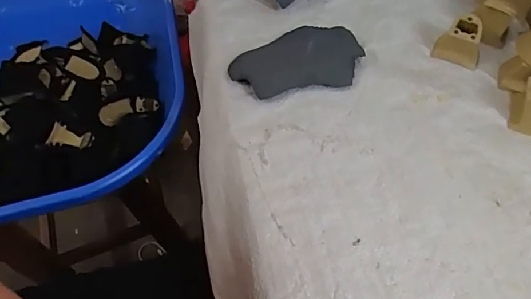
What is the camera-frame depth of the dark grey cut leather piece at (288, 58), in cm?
41.1
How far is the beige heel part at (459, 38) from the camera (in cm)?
42.3
